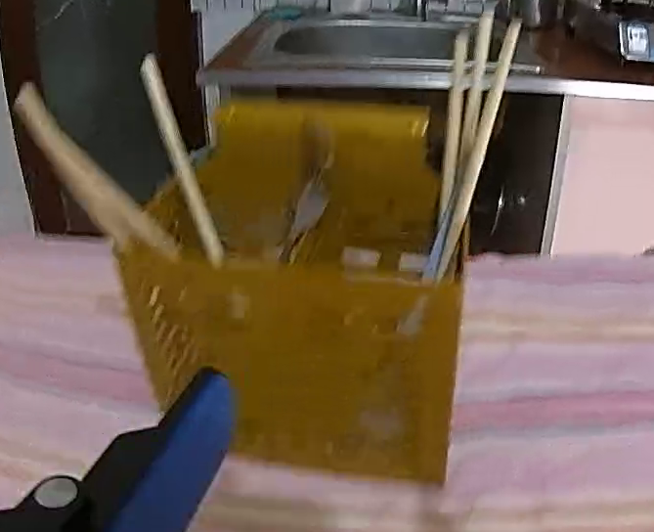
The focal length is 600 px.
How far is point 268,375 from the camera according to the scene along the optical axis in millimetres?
269

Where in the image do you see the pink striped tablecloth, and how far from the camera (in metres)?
(644,439), 0.289 metres

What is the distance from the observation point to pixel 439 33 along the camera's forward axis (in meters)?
1.174

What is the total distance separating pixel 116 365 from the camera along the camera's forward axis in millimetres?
366

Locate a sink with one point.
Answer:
[370,43]

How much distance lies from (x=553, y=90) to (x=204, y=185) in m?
0.771

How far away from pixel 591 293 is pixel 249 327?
0.258 meters

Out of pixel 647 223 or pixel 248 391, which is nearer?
pixel 248 391

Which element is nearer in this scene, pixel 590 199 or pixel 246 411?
pixel 246 411

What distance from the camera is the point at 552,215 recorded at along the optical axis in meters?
1.046

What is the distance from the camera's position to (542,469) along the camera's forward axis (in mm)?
284

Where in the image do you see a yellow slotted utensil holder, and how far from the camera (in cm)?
(302, 332), 25.0 cm

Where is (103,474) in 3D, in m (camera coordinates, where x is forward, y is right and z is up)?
(0.085, -0.036, -0.032)

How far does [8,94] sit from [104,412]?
64.19 inches

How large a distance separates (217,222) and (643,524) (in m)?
0.265

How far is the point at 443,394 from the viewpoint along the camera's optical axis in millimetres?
253

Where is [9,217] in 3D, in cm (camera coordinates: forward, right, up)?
(182.4, -108.1, 12.9)

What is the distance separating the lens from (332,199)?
292mm

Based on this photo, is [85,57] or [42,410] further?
[85,57]

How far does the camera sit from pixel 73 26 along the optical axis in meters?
1.492
